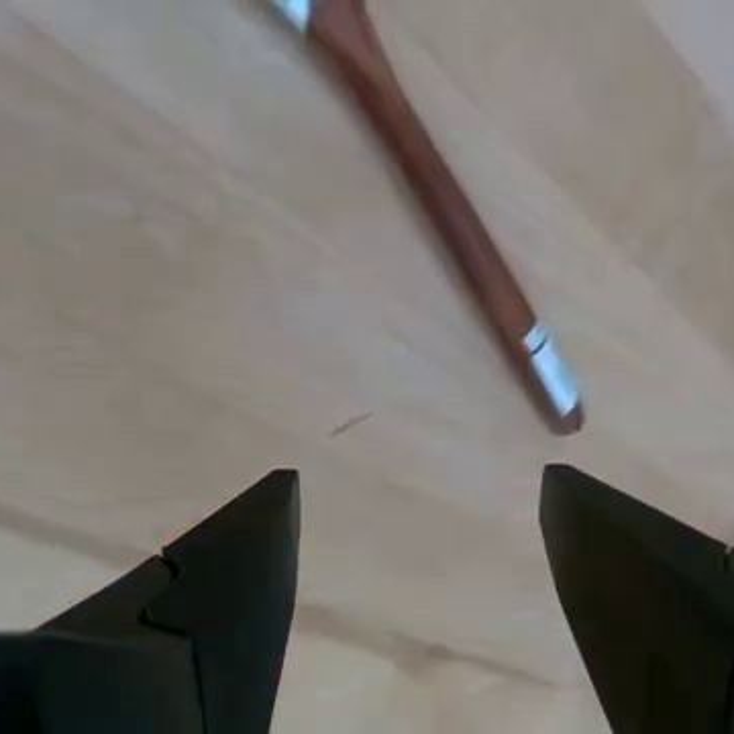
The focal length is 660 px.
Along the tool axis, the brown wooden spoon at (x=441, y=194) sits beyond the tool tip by 6.9 centimeters.
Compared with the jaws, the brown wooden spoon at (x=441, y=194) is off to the right.
